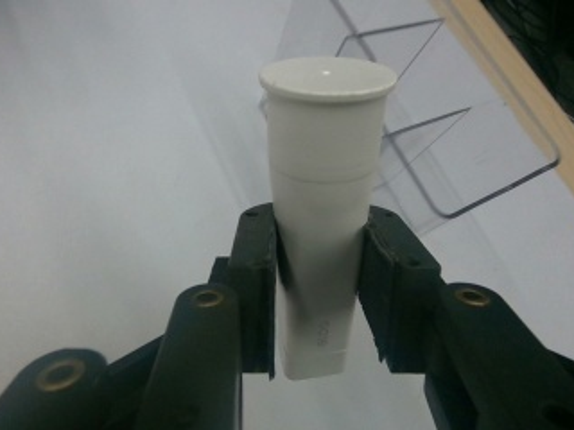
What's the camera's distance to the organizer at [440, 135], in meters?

0.211 meters.

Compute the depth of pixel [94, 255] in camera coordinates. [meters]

0.193 meters.

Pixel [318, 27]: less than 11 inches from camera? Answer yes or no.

Yes.

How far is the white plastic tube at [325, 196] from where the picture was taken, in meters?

0.083 meters.

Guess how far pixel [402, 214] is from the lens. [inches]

6.6 inches.

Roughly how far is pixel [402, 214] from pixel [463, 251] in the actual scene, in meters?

0.108 meters.

